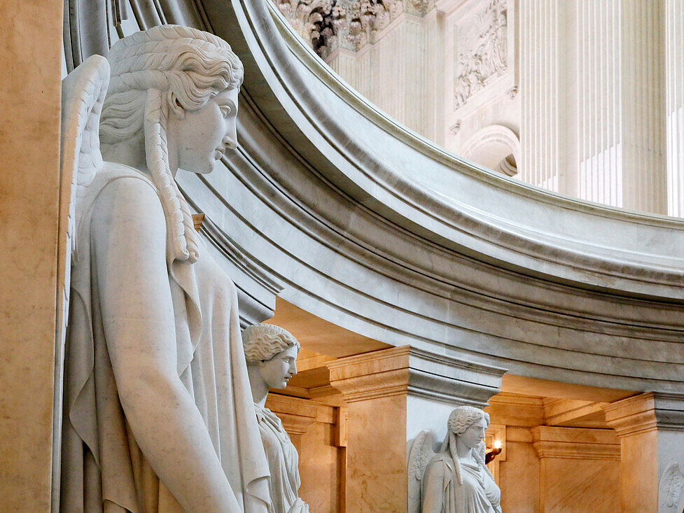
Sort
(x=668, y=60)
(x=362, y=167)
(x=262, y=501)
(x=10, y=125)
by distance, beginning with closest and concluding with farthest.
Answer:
(x=10, y=125) → (x=262, y=501) → (x=362, y=167) → (x=668, y=60)

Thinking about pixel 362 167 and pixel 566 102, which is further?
pixel 566 102

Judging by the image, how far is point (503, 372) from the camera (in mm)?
9105

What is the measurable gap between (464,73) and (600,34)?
5999mm

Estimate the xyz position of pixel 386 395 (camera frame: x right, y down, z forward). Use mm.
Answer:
(384, 1207, 8456)

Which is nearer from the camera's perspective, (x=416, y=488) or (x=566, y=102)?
(x=416, y=488)

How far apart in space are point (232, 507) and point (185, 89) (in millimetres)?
1128

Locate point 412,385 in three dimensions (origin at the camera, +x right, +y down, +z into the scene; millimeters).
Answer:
(598, 1101, 8302)

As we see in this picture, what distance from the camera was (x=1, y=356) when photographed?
2016mm

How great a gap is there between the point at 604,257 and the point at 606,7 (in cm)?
702

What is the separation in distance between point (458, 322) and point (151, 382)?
6.94 metres

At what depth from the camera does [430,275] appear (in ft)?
28.4

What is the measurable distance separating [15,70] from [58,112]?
0.42ft

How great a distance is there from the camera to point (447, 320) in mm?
8883

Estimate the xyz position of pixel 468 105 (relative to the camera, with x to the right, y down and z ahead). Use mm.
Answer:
(2723, -3268, 21006)

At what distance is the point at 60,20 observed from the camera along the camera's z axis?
227 centimetres

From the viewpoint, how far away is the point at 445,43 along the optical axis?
22.2 m

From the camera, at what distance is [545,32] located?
55.5ft

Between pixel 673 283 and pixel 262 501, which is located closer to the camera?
pixel 262 501

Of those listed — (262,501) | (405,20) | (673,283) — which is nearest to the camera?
(262,501)

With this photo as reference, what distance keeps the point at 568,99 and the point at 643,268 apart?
6.91m

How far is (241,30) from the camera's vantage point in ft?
17.8

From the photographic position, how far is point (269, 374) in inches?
188
